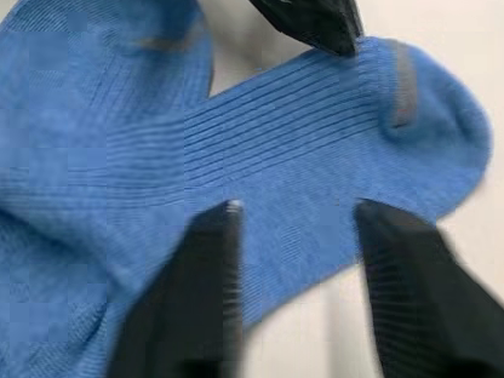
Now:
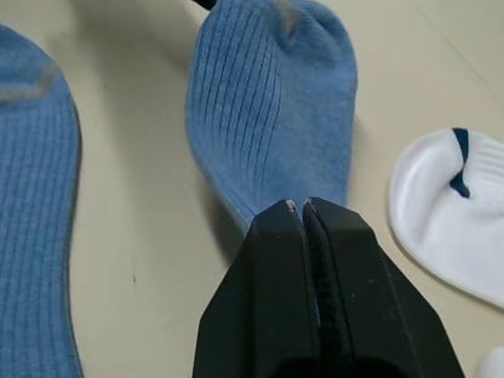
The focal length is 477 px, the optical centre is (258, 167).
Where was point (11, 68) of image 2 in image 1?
[166, 17]
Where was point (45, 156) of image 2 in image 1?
[165, 117]
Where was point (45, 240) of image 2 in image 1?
[134, 205]
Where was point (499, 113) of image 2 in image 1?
out of view
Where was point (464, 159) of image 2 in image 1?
out of view
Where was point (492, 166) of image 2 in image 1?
out of view
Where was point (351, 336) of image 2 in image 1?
on the gripper
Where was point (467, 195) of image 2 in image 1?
out of view
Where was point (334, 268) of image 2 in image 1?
on the gripper
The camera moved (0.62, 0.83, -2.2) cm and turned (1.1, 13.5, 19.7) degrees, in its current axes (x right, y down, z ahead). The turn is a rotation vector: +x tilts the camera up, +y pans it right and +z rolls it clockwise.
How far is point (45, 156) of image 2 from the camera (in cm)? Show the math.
Same point in image 1: (165, 117)
Lens distortion: small
With the camera's turn undone = (165, 117) rotated by (-1.1, -13.5, -19.7) degrees = (32, 180)
Shift in y = 180 - 156 = 24 px
Pixels from centre = 180 - 167 = 13 px
Depth = (focal length * move down - pixels from centre * move ahead) / shift = (477 * 0.83 - 13 * (-2.2)) / 24 = (395.91 - (-28.6)) / 24 = 424.51 / 24 = 17.7 cm
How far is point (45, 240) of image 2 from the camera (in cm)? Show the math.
Same point in image 1: (134, 205)
Lens distortion: small
With the camera's turn undone = (134, 205) rotated by (-1.1, -13.5, -19.7) degrees = (30, 282)
Shift in y = 282 - 240 = 42 px
Pixels from centre = 282 - 167 = 115 px
Depth = (focal length * move down - pixels from centre * move ahead) / shift = (477 * 0.83 - 115 * (-2.2)) / 42 = (395.91 - (-253)) / 42 = 648.91 / 42 = 15.5 cm
